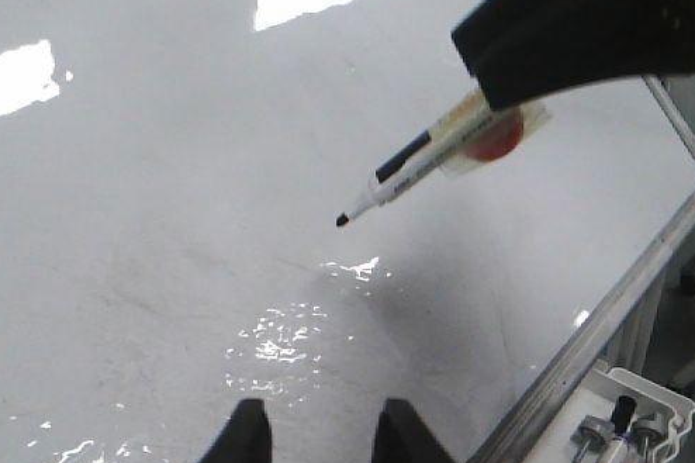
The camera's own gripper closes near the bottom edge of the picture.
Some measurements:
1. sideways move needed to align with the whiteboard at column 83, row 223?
Estimate: 9.4 cm left.
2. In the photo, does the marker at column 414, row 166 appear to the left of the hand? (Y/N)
N.
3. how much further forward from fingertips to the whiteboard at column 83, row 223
Still 17.2 cm.
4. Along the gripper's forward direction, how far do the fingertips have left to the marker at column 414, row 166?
Around 18.7 cm forward.
